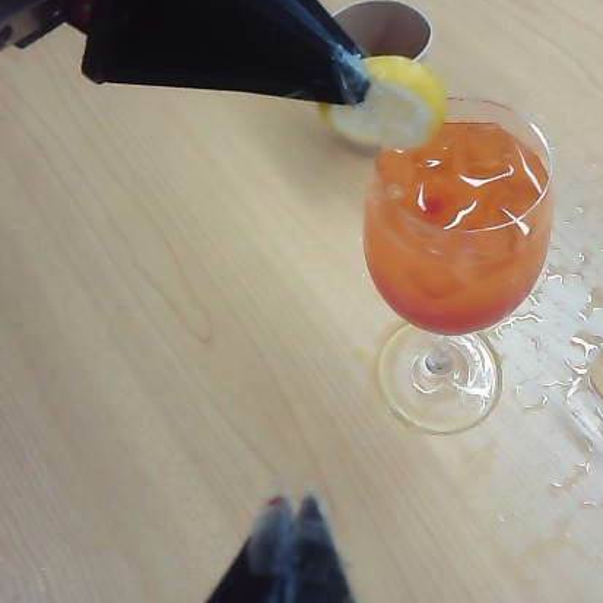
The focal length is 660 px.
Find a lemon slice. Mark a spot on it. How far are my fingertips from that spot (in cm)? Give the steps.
Where the fingertips would meet: at (296, 509), depth ≈ 9.6 cm
Lemon slice: at (400, 114), depth ≈ 22.0 cm
Forward = object depth − fingertip depth = 22.0 − 9.6 = 12.4 cm
Right of the fingertips ≈ 2.3 cm
Down from the fingertips ≈ -8.2 cm
Straight-line distance = √(forward² + right² + down²) = √(12.4² + 2.3² + (-8.2)²) = 15.0 cm
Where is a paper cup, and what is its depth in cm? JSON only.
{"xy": [384, 25], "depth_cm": 47.1}
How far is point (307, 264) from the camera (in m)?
0.455
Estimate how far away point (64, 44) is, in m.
0.591
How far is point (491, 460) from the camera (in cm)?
37.9
